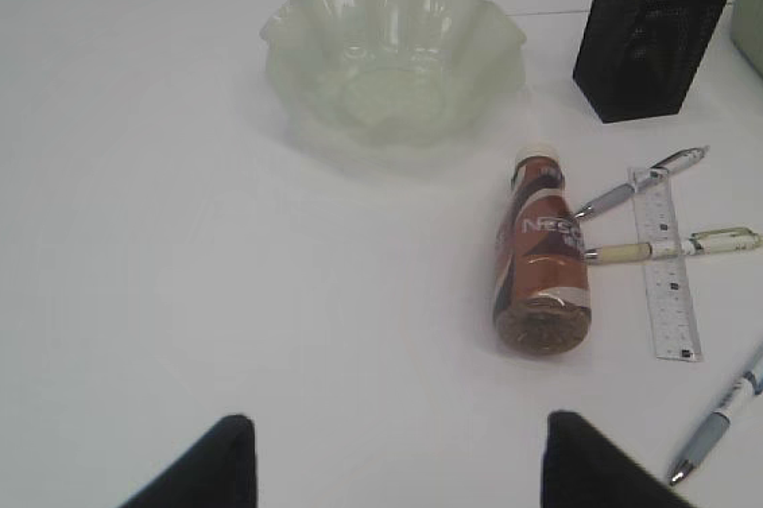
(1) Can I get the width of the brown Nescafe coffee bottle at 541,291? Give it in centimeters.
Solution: 5.2 cm
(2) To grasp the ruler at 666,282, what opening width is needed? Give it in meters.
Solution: 0.028 m wide.
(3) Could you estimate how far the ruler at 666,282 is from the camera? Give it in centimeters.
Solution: 45.0 cm, roughly.
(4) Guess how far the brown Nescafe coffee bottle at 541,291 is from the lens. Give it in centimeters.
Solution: 37.4 cm, roughly.
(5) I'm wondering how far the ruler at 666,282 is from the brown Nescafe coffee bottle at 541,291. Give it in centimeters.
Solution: Somewhere around 12.6 cm.
